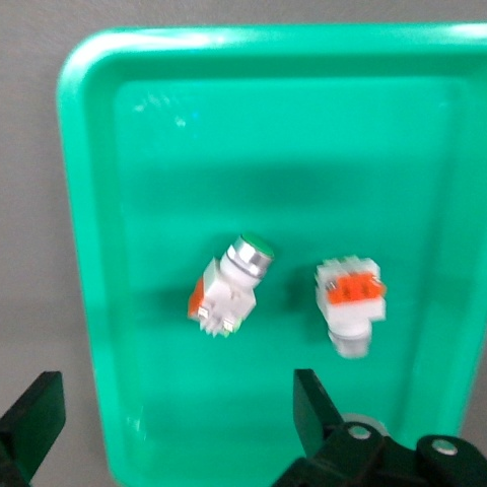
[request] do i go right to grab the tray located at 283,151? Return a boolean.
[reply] True
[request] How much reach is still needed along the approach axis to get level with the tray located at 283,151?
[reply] 9.3 centimetres.
